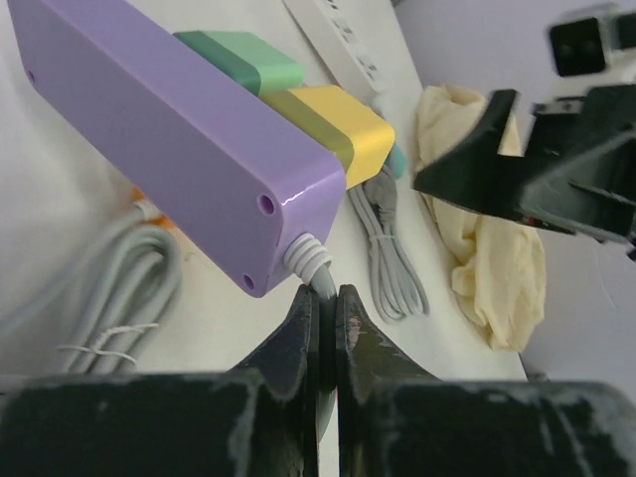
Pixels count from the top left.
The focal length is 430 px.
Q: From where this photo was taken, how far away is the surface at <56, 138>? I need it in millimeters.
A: 257
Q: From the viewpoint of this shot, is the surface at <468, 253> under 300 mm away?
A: No.
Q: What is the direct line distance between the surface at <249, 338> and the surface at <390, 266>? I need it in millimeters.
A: 174
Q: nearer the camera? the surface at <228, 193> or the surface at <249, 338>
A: surface at <228, 193>
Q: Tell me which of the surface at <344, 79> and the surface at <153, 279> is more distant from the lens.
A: surface at <344, 79>
